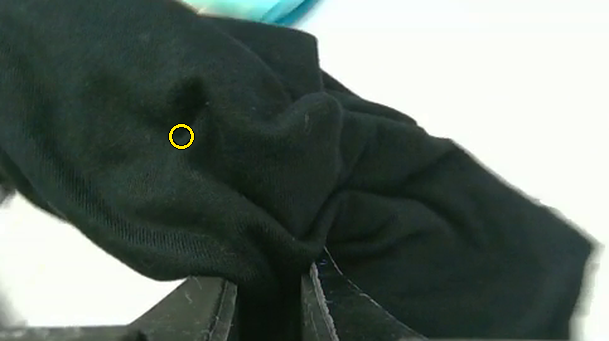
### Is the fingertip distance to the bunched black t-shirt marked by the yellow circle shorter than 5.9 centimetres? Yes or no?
Yes

